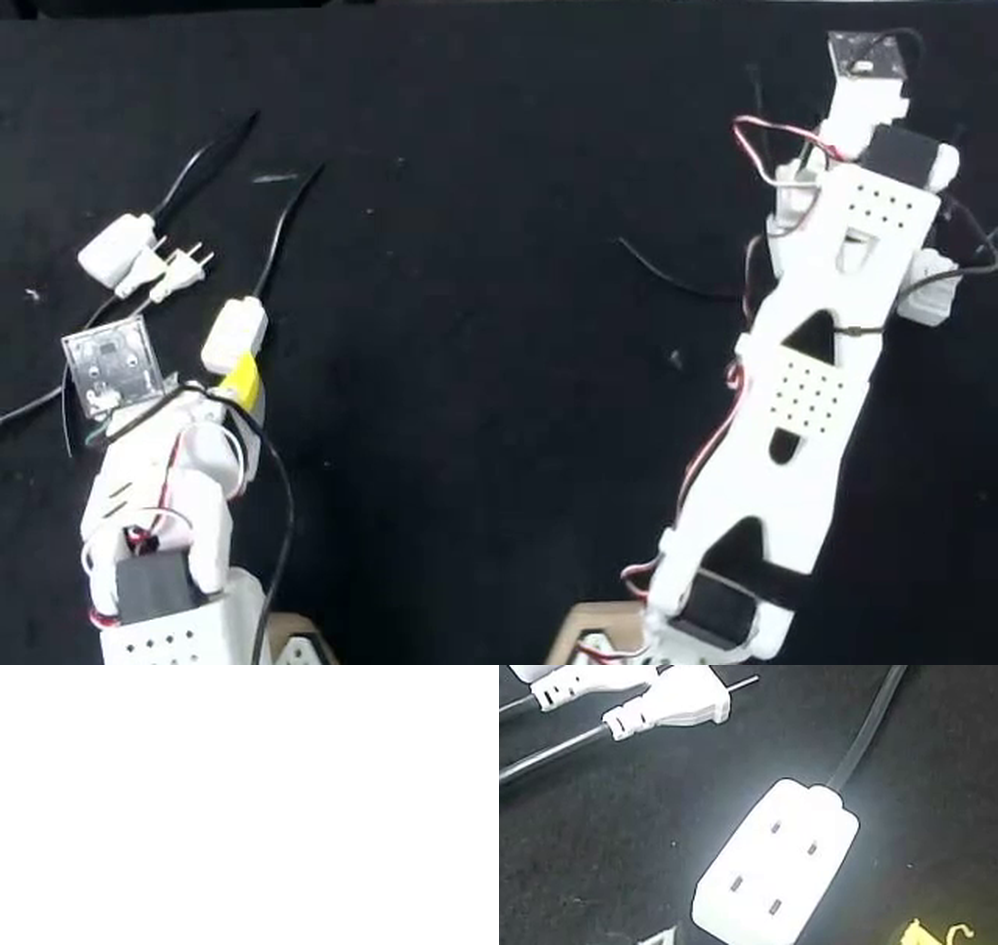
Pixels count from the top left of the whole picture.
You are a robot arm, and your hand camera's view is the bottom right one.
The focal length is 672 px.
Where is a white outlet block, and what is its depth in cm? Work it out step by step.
Pixel: (776, 867)
Endpoints: (730, 838), (822, 893)
Span in pixels = √((822 − 730)² + (893 − 838)²) = 107 px
Actual span ≈ 2.9 cm
Distance from the camera = focal length × actual span ÷ span in pixels = 672 × 2.9 ÷ 107 = 18.2 cm
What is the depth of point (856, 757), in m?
0.223
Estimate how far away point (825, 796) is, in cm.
20.1
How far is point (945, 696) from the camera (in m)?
0.245
